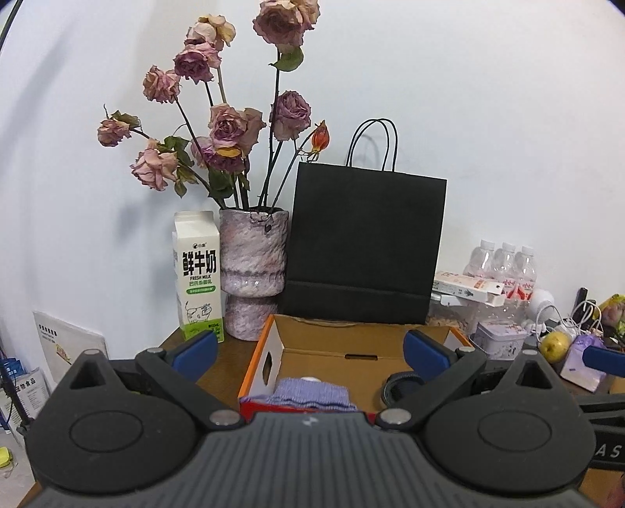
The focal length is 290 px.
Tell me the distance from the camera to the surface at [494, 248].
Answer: Approximately 0.57 m.
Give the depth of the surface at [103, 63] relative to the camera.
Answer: Approximately 0.52 m.
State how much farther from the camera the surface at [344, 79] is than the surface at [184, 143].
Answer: Approximately 0.07 m.
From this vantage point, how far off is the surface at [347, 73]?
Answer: Approximately 0.51 m.
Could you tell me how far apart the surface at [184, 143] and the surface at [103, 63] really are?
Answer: Approximately 0.51 m.
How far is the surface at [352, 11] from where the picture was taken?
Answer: Approximately 0.47 m.
